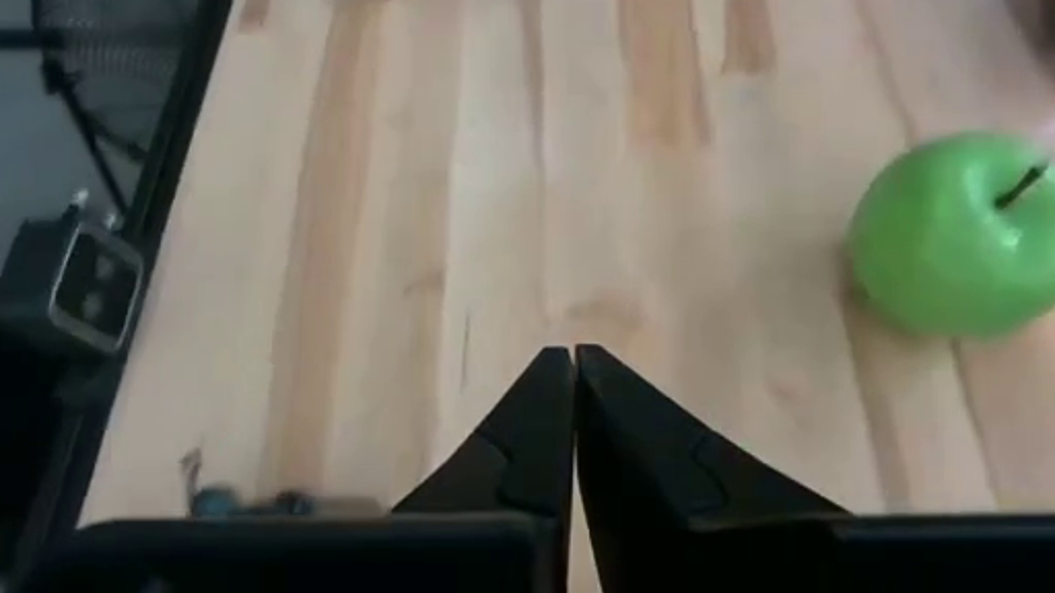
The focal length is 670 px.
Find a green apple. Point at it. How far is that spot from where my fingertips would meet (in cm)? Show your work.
Where the fingertips would meet: at (585, 382), depth ≈ 10.9 cm
Green apple: at (969, 239), depth ≈ 23.7 cm
Ahead = object depth − fingertip depth = 23.7 − 10.9 = 12.8 cm
Right of the fingertips ≈ 14.9 cm
Down from the fingertips ≈ -2.8 cm
Distance = √(ahead² + right² + down²) = √(12.8² + 14.9² + (-2.8)²) = 19.8 cm
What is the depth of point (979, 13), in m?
0.38
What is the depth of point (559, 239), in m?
0.32
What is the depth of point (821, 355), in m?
0.29
